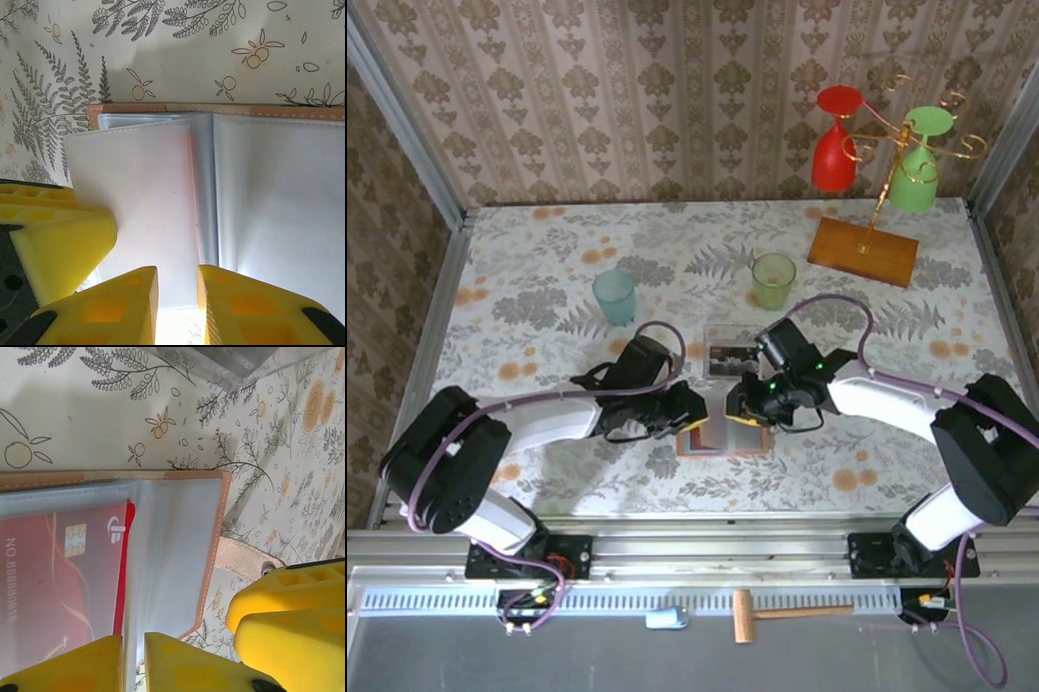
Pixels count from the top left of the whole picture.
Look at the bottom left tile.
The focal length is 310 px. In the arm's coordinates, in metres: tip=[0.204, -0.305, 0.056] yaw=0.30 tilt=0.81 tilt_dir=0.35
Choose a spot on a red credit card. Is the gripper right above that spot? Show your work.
Red credit card: at (55, 583)
Going straight down, the gripper lands at: (77, 609)
Gap right in the image ≈ -0.007 m
Gap up in the image ≈ 0.015 m
Image right, in the arm's axes = (cos(yaw), sin(yaw)) = (cos(0.30), sin(0.30)) = (0.955, 0.296)
Image up, in the arm's axes = (-sin(yaw), cos(yaw)) = (-0.296, 0.955)
Move = gap right × image right + gap up × image up = -0.007 × (0.955, 0.296) + 0.015 × (-0.296, 0.955) = (-0.011, 0.012) m
Target = tip + move = (0.204, -0.305) + (-0.011, 0.012) = (0.193, -0.293) m
Length of the move = √((-0.011)² + 0.012²) = 0.016 m
Lined up (within 0.02 m)? 0.016 < 0.02, so yes
